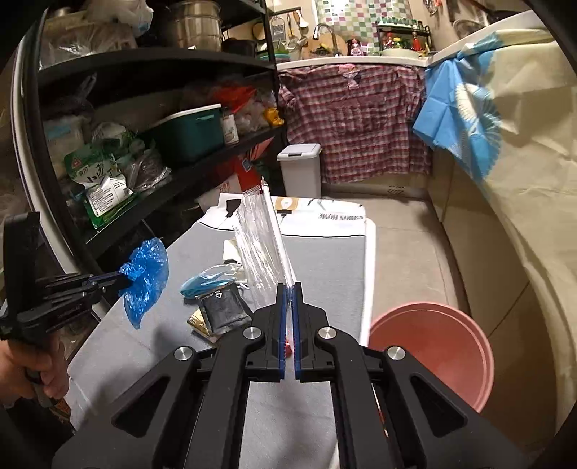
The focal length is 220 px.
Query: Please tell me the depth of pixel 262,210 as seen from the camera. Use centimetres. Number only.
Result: 16.2
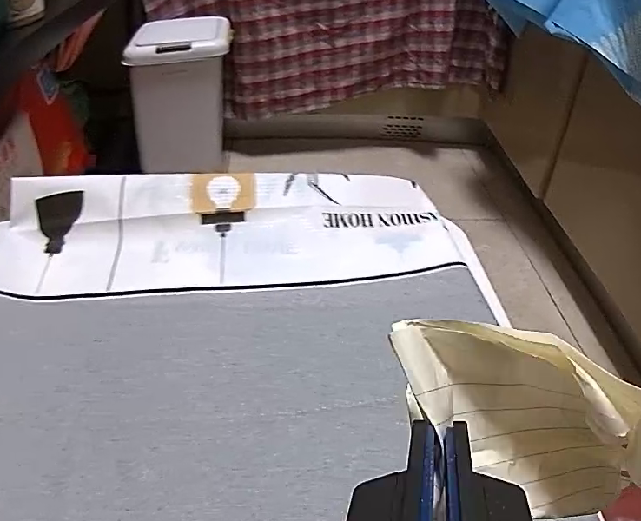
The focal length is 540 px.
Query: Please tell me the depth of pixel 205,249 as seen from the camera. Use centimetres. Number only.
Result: 45.8
